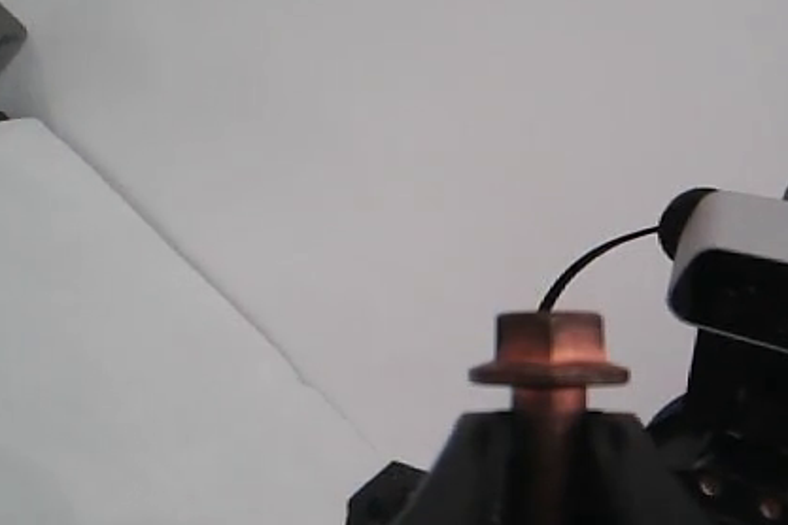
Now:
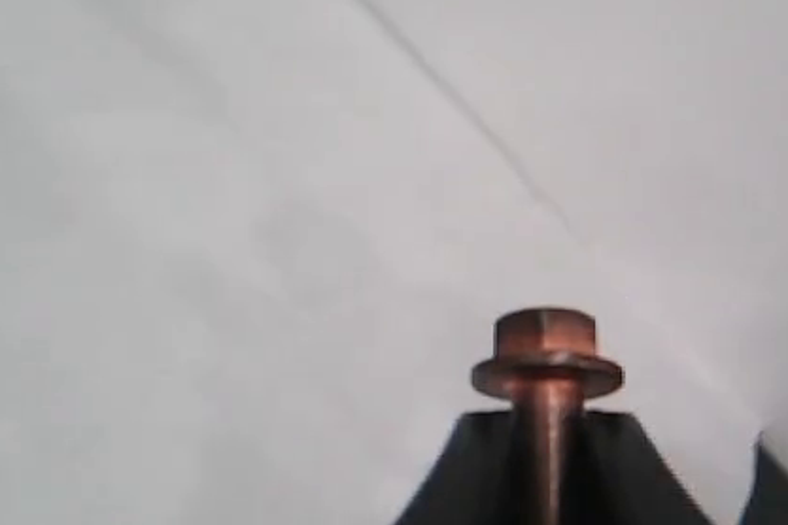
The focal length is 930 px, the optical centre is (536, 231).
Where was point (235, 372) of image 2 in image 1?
out of view
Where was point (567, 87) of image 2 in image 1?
[334, 266]
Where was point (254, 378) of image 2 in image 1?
out of view
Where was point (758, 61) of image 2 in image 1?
[510, 237]
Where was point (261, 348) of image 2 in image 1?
out of view
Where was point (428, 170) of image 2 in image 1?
[187, 358]
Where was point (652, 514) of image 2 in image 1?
on the gripper
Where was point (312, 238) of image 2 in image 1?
[46, 448]
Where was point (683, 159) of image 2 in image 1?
[448, 330]
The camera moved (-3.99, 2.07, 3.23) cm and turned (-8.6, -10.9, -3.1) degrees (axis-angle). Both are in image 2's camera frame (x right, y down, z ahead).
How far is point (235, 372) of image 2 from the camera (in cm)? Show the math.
In image 1: out of view, so can't triangulate
Depth ≈ 42.2 cm
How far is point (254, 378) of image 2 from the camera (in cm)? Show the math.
In image 1: out of view, so can't triangulate
Depth ≈ 42.9 cm
